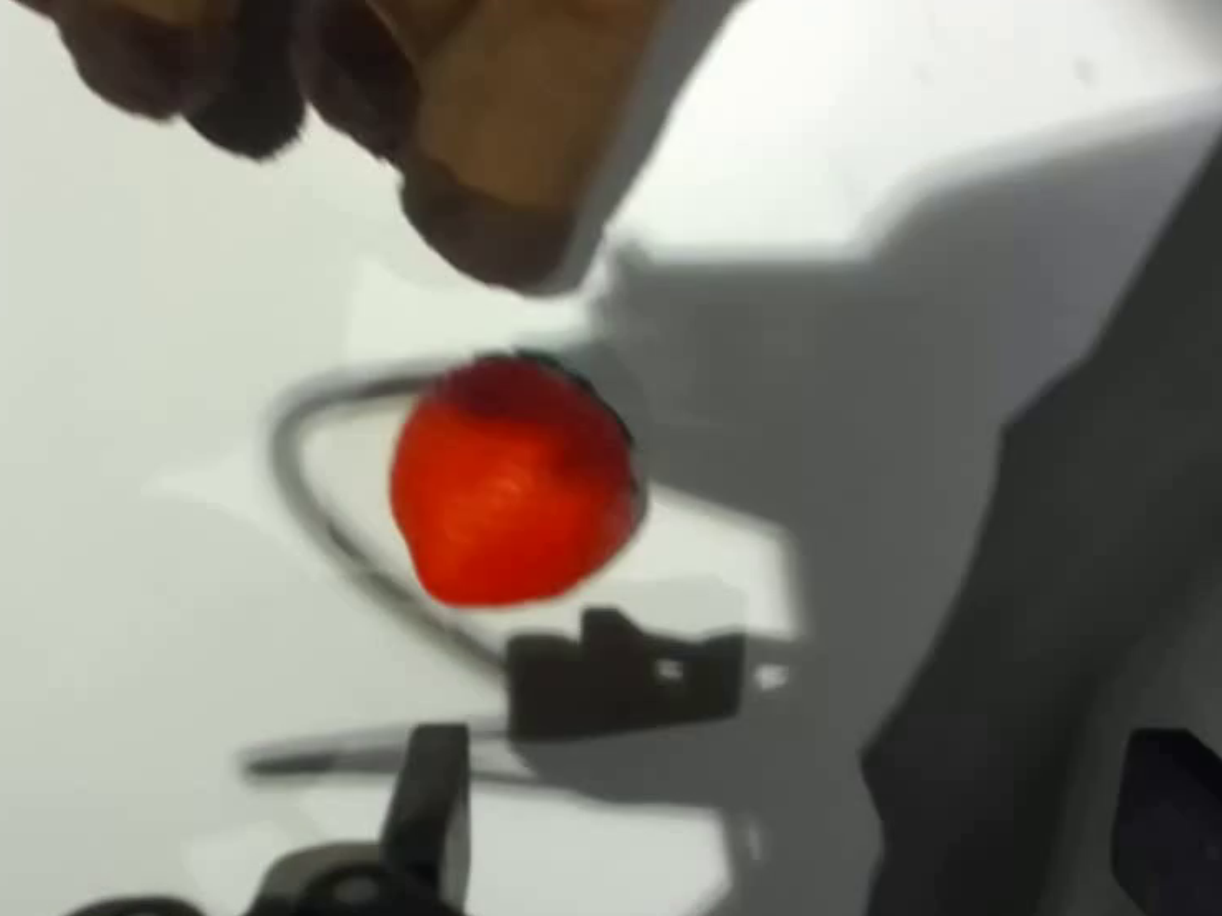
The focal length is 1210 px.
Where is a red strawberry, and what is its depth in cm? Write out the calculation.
Location: (516, 481)
Opposite edges: (492, 358), (531, 600)
Apparent span = sqrt((531 - 492)^2 + (600 - 358)^2) = 245 px
True span: about 4.4 cm
Depth = focal length * true span / apparent span = 1210 * 4.4 / 245 = 21.7 cm
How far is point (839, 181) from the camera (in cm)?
22.4
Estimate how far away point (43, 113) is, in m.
0.237
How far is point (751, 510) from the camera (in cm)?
24.9
